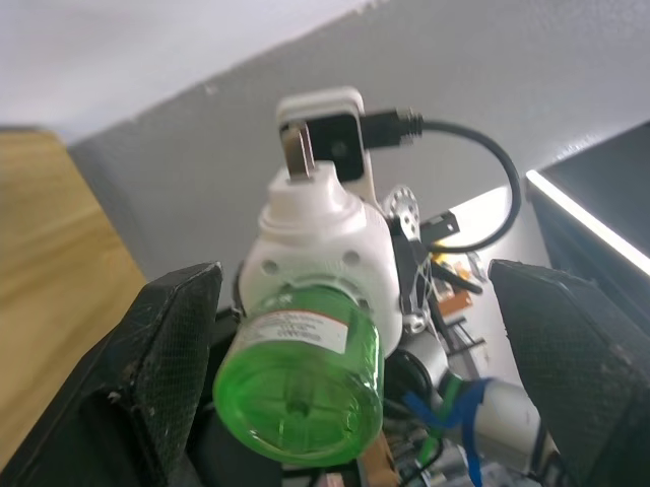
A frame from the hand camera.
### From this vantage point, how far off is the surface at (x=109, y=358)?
Approximately 6.0 cm.

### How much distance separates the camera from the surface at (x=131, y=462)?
Approximately 6.1 cm.

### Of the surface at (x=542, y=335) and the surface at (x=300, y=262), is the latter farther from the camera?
Yes.

